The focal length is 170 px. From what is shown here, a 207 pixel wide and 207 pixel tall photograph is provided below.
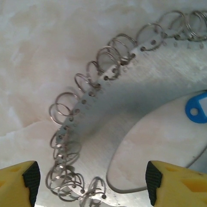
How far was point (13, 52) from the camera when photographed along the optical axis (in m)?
0.172

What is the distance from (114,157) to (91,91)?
61 millimetres

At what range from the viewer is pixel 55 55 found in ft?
0.535

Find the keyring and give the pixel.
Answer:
(126, 103)

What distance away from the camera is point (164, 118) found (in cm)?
14.3

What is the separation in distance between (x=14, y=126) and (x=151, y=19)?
0.539 feet

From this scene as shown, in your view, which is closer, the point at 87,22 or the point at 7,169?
the point at 7,169

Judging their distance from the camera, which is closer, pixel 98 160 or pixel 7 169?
pixel 7 169

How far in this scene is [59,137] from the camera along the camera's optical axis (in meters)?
0.159

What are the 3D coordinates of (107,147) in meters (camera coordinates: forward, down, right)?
(0.151, 0.039, 0.003)

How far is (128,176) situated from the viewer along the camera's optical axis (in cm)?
14.6

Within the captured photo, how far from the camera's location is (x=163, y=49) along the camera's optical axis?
0.478 ft

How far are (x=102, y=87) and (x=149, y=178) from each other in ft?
0.277

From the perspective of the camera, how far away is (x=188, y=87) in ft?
0.462

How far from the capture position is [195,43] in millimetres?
141

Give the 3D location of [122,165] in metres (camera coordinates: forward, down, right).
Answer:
(0.148, 0.054, 0.016)

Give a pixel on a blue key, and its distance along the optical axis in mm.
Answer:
(204,106), 138 mm

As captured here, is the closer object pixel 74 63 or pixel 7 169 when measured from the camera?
pixel 7 169

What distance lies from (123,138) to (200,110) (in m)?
0.065
